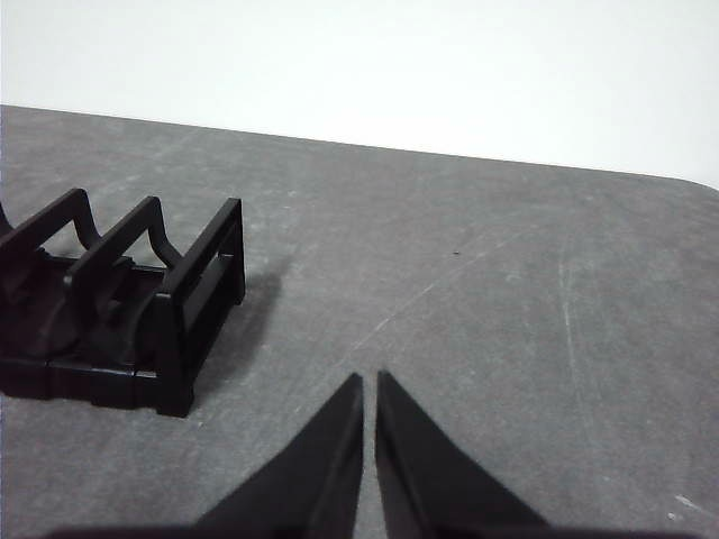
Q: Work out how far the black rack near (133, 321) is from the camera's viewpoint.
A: 11.6 inches
